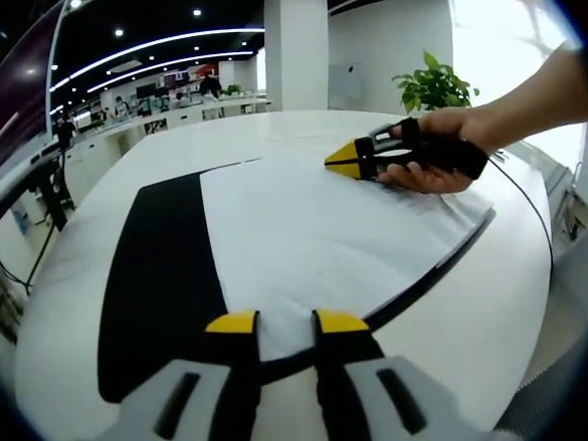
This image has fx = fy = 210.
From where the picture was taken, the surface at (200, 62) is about 185 inches away.
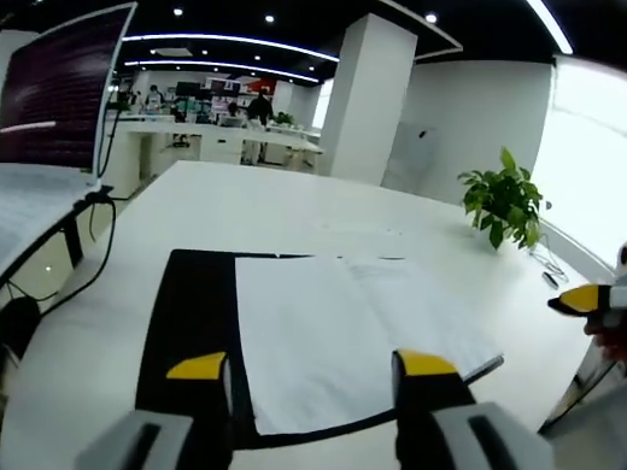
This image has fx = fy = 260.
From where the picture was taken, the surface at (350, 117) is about 105 inches away.
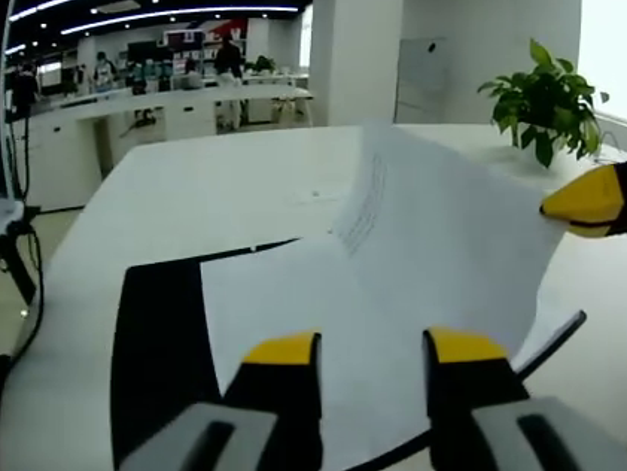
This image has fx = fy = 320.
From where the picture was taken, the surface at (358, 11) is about 91 inches away.
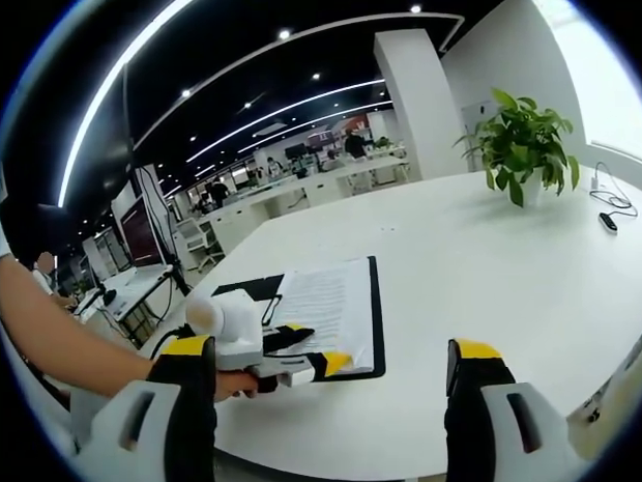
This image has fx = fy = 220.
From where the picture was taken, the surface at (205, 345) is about 5 inches away.
